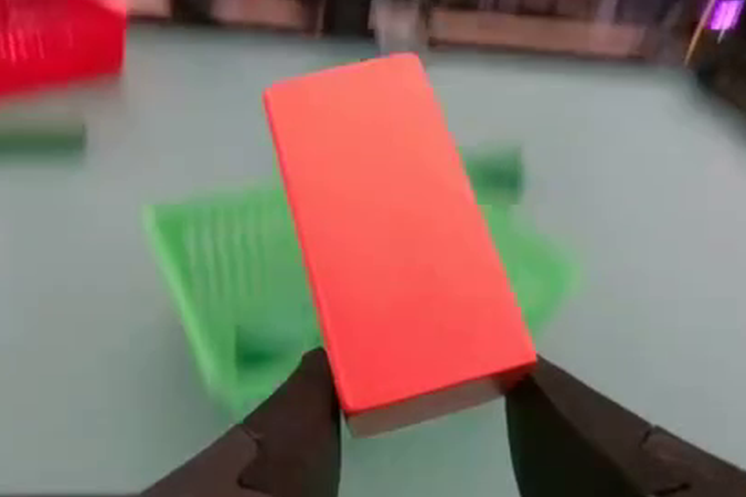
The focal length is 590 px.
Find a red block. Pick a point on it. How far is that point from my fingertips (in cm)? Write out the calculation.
Where the fingertips would meet: pixel (420, 373), depth ≈ 10.9 cm
Red block: pixel (426, 340), depth ≈ 9.6 cm
Ahead = object depth - fingertip depth = 9.6 - 10.9 = -1.3 cm
Right of the fingertips ≈ 0.0 cm
Down from the fingertips ≈ -0.8 cm
Distance = √(ahead² + right² + down²) = √((-1.3)² + 0.0² + (-0.8)²) = 1.5 cm
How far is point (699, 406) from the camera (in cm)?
26.1
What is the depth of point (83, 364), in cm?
25.0
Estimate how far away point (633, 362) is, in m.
0.281
